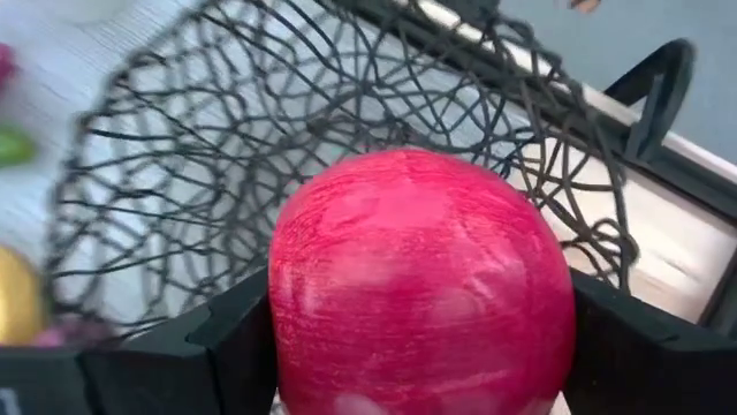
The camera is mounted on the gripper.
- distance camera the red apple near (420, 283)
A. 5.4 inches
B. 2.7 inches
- B. 2.7 inches
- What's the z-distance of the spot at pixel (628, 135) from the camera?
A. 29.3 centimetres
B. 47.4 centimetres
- A. 29.3 centimetres
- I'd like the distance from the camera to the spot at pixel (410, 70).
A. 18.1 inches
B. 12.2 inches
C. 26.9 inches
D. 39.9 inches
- B. 12.2 inches
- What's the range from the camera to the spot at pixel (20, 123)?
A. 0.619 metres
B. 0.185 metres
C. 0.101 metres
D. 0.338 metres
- D. 0.338 metres
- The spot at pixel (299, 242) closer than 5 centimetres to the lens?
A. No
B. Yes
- A. No
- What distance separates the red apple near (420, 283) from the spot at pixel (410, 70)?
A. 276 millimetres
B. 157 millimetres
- A. 276 millimetres
